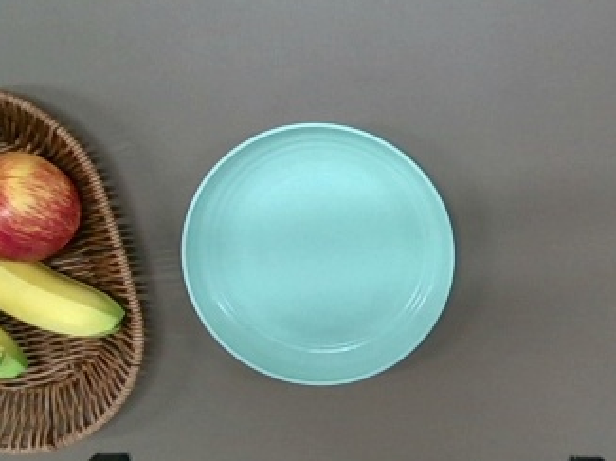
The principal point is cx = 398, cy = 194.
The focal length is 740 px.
I need the 3D location of the red-yellow apple in the camera's coordinate frame (x right, y down, z forward). What is it in meters?
Answer:
(-0.246, 0.006, 0.475)
